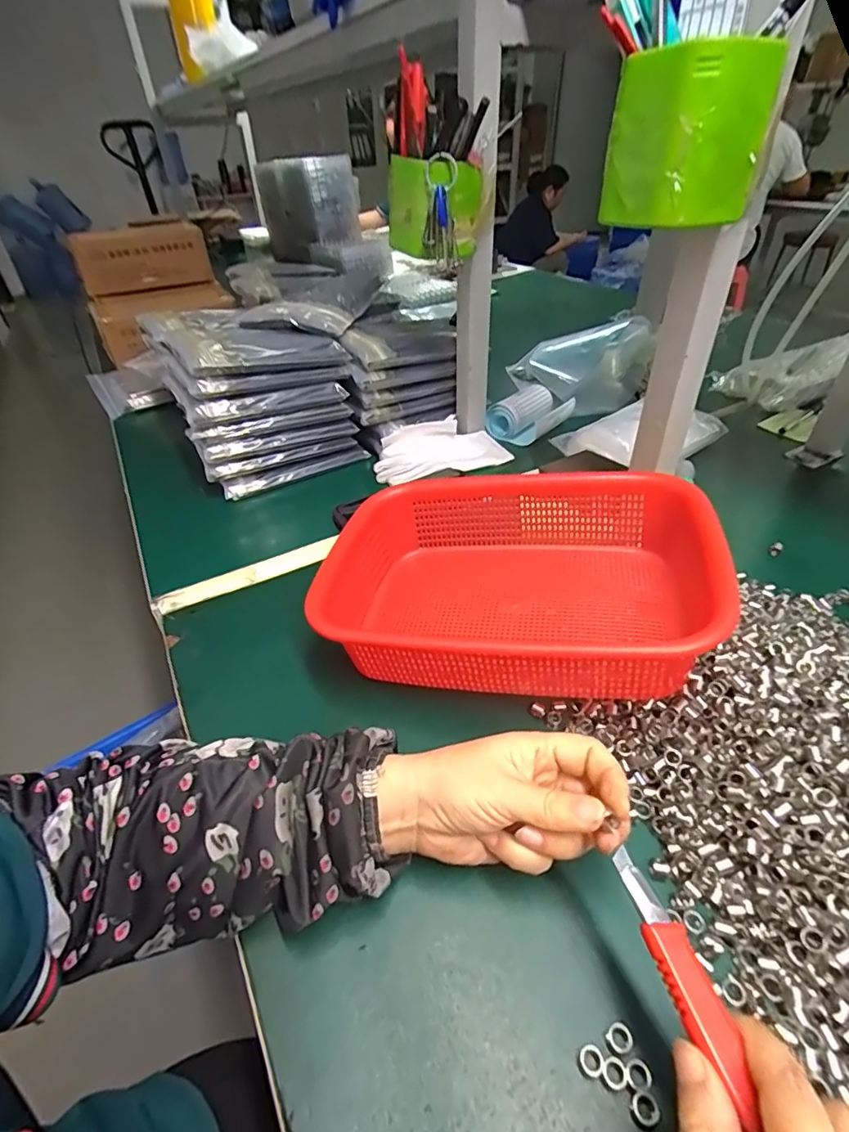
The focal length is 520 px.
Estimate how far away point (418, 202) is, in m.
0.489
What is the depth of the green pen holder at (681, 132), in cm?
31.1
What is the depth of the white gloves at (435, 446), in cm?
67.8
